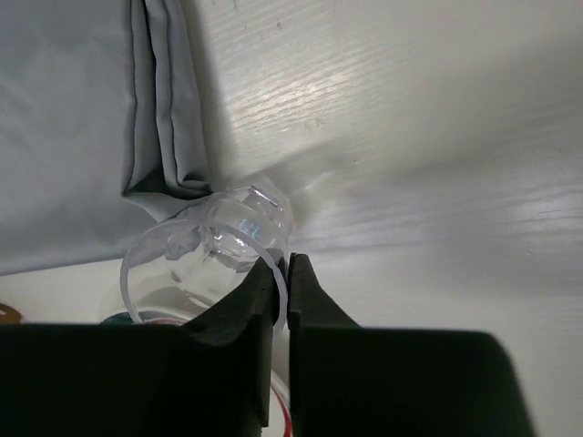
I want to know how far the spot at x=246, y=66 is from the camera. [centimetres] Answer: 17.1 centimetres
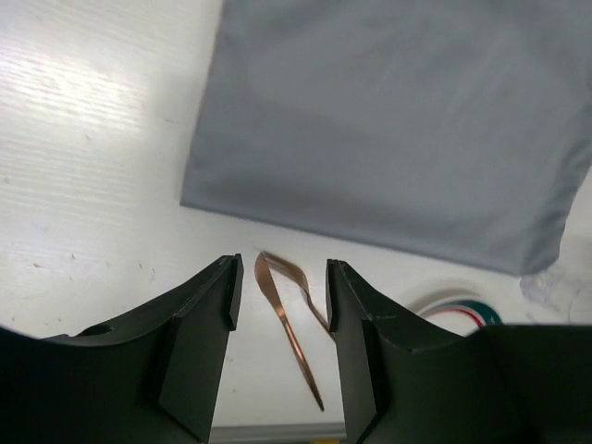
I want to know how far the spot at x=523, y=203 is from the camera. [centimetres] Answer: 43.3 centimetres
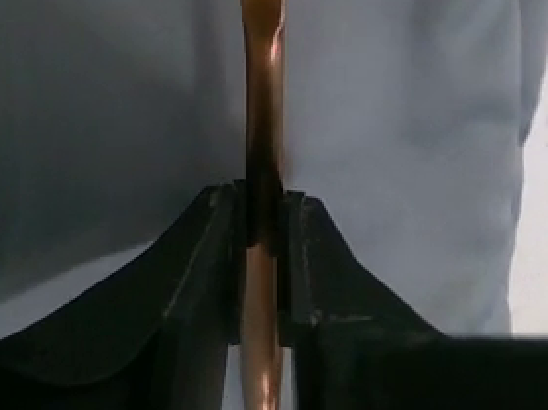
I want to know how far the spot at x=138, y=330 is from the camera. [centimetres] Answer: 8.4 centimetres
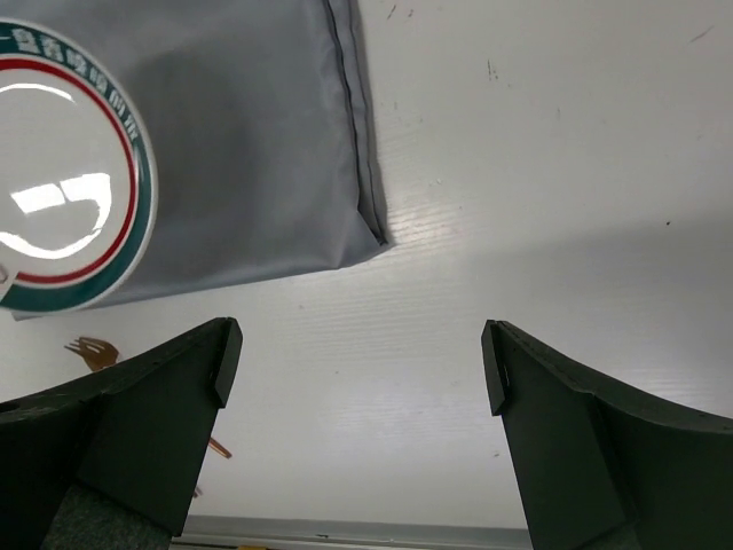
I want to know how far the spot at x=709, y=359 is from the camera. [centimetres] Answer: 28.4 centimetres
